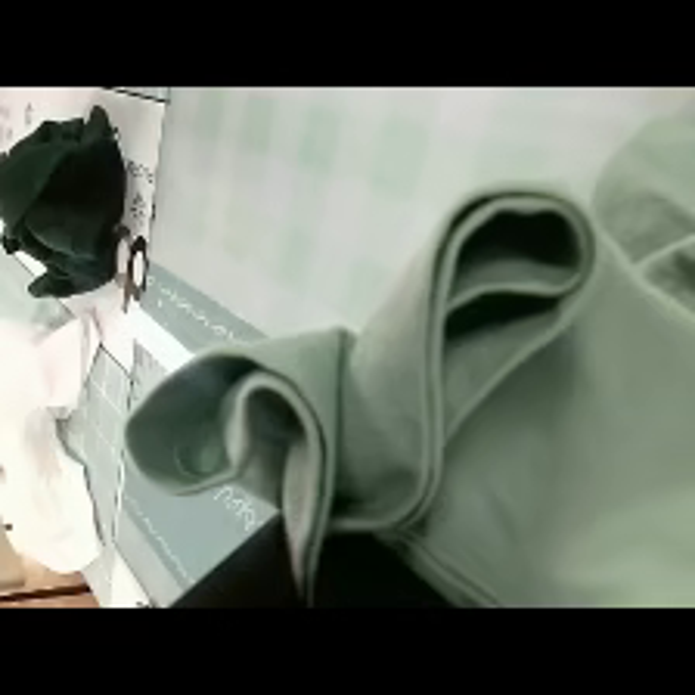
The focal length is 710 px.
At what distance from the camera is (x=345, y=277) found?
0.46 metres

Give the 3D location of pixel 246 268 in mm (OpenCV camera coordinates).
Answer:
(-43, -93, 558)

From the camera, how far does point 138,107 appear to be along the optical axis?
71.6cm

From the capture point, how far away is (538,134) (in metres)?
0.33

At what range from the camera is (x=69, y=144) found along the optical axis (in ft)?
2.48

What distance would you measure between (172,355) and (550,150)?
0.43m

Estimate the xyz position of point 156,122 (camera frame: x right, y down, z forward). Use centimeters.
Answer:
(-13.9, -25.3, 68.1)

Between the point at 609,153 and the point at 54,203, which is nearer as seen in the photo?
the point at 609,153

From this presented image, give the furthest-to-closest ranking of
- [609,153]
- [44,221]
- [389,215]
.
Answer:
[44,221]
[389,215]
[609,153]

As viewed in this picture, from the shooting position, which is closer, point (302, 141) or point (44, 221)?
point (302, 141)

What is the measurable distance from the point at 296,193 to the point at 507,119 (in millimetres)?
183

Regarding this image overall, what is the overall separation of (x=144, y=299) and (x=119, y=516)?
254 mm

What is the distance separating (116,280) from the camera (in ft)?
2.59

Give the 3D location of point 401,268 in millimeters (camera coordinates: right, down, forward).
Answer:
(58, -69, 413)

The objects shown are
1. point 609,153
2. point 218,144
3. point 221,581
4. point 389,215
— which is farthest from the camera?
point 218,144

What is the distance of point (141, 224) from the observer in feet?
2.39

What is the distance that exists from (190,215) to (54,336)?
35.9 cm

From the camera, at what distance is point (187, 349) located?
0.65m

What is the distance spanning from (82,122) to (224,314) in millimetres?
356

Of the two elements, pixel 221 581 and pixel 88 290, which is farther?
pixel 88 290

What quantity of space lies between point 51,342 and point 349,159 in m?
0.58

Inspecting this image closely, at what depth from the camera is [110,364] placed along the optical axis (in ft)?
2.66

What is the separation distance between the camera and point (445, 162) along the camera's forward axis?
382mm
